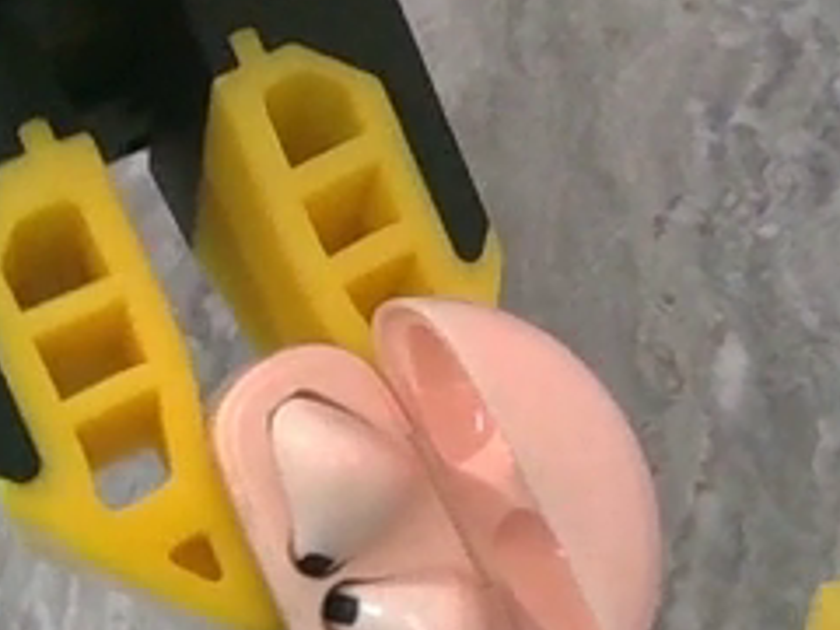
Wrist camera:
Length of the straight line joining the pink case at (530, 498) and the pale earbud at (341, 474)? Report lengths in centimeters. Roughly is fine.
2 cm

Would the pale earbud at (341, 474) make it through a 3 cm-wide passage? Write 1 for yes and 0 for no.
1

